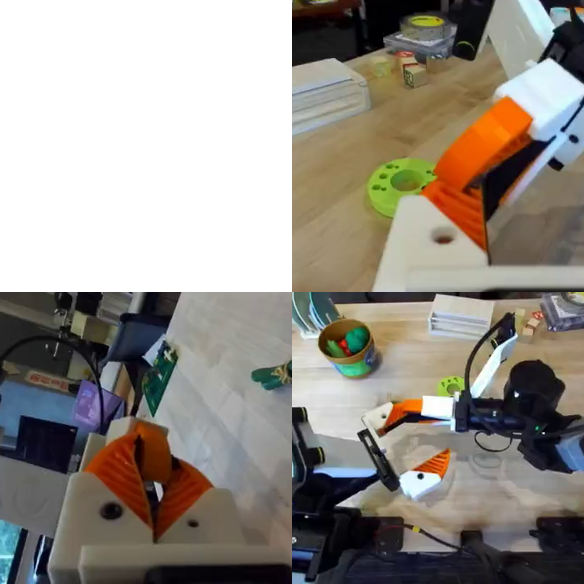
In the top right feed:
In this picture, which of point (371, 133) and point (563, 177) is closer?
point (563, 177)

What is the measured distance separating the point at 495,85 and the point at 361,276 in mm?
441

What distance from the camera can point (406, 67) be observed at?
62.9 centimetres

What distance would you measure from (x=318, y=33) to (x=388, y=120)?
130.37 inches

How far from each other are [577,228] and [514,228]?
0.073 m

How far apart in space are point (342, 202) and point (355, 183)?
0.105ft

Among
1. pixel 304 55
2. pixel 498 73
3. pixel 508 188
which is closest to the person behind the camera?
pixel 508 188

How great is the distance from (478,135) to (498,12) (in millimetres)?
155

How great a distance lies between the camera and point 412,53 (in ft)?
2.228

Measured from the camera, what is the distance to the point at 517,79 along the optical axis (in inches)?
6.96

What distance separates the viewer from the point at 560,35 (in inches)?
7.76

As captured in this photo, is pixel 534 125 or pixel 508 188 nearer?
pixel 534 125

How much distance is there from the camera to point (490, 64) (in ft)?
2.346

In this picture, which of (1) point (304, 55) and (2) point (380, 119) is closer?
(2) point (380, 119)

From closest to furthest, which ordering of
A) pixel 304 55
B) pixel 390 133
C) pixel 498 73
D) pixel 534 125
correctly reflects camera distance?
pixel 534 125, pixel 390 133, pixel 498 73, pixel 304 55

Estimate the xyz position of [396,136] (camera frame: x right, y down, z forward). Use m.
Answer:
(-0.059, -0.014, 0.499)

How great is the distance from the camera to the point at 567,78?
0.184 m

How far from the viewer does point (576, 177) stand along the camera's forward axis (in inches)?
16.27

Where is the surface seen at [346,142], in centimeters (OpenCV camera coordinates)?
(-12.7, -0.5, 48.8)

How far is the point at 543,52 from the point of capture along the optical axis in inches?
8.35

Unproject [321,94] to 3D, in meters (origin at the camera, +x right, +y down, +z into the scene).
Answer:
(-0.174, -0.079, 0.531)

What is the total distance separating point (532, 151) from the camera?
0.202 metres

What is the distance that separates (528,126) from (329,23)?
4005 mm
